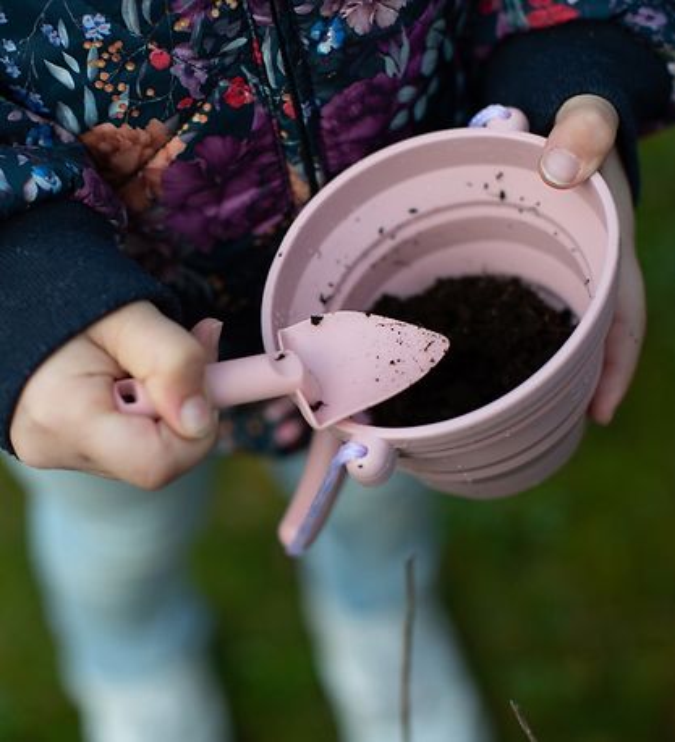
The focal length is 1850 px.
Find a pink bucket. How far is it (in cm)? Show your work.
Pixel: (444, 240)
Edges: (411, 139), (518, 489)
Size in the image = √((518 − 411)² + (489 − 139)²) = 366 px
Real size ≈ 13.5 cm
Distance = focal length × real size ÷ size in the image = 1850 × 13.5 ÷ 366 = 68.2 cm
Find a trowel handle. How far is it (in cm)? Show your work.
Pixel: (229, 382)
Edges: (115, 401), (305, 371)
Size in the image = √((305 − 115)² + (401 − 371)²) = 192 px
Real size ≈ 6.3 cm
Distance = focal length × real size ÷ size in the image = 1850 × 6.3 ÷ 192 = 60.7 cm
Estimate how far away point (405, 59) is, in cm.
70.4
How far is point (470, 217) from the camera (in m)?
0.705
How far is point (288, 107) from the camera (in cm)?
69.8
